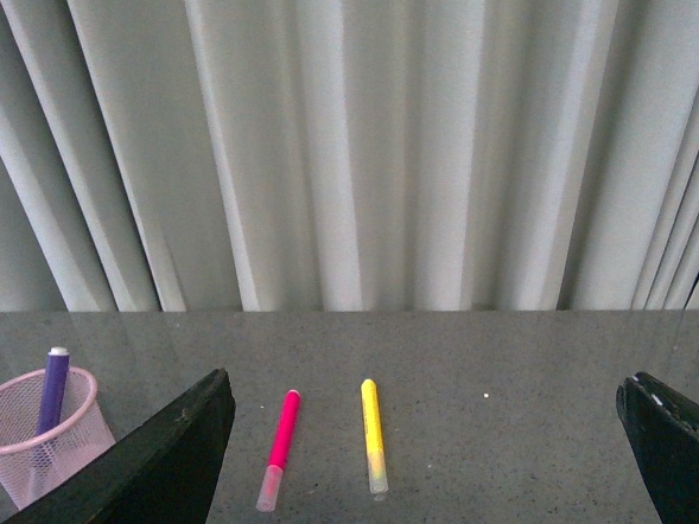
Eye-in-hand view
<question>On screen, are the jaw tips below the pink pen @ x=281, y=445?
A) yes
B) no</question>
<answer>B)</answer>
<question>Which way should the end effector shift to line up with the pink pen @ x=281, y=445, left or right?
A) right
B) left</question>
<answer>B)</answer>
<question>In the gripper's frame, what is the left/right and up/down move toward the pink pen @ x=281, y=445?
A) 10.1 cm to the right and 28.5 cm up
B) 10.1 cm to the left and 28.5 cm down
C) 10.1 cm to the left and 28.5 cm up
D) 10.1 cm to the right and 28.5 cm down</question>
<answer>B)</answer>
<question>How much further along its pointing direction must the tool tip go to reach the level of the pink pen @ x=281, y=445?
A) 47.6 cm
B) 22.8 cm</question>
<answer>B)</answer>
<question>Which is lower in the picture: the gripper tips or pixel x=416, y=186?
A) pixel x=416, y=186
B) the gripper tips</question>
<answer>B)</answer>
